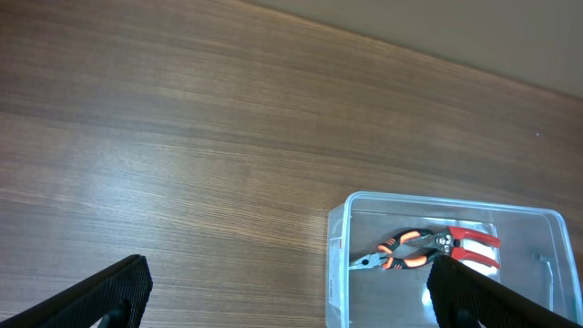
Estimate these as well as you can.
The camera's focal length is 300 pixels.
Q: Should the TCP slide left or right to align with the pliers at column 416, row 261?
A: right
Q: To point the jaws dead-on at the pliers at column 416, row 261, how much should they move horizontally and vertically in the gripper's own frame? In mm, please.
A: right: 179 millimeters / down: 242 millimeters
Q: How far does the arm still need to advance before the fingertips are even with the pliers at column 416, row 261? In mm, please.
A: 250 millimeters
